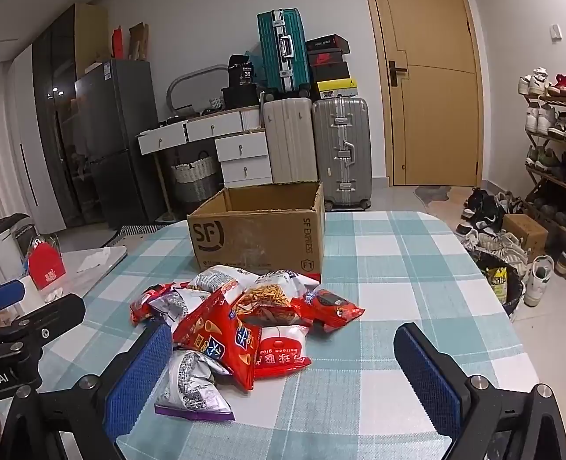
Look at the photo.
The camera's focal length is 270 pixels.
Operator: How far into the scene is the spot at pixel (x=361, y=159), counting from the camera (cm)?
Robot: 181
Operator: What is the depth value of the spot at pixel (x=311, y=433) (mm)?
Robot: 199
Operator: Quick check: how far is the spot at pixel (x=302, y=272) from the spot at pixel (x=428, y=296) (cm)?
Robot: 20
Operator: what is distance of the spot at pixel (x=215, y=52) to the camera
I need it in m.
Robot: 2.03
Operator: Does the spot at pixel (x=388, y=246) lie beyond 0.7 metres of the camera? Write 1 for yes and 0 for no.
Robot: 0
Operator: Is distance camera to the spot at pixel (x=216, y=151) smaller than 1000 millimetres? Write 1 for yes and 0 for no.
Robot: 0
